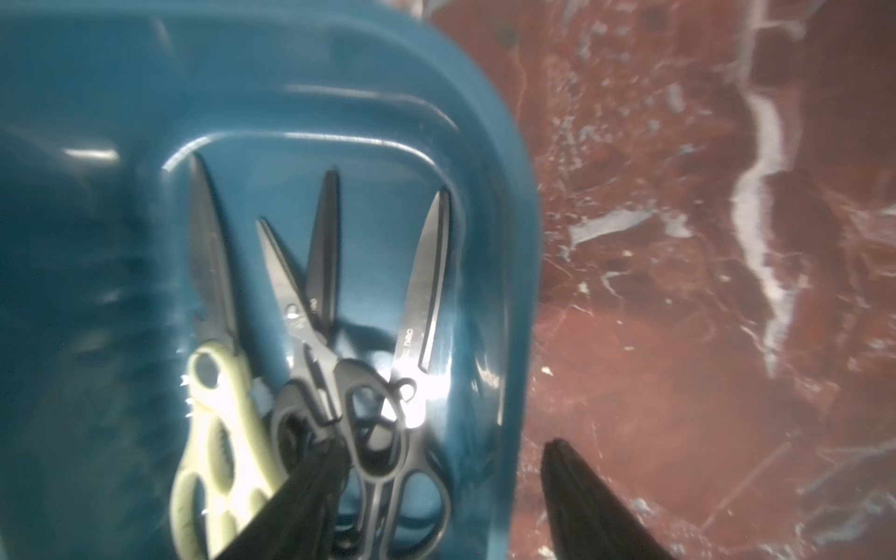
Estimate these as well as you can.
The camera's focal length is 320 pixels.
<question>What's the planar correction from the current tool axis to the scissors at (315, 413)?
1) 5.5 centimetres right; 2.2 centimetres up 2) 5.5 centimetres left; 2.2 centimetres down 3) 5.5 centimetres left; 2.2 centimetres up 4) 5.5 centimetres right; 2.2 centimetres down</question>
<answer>2)</answer>
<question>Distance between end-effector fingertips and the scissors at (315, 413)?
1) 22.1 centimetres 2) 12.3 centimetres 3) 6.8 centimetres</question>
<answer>3)</answer>
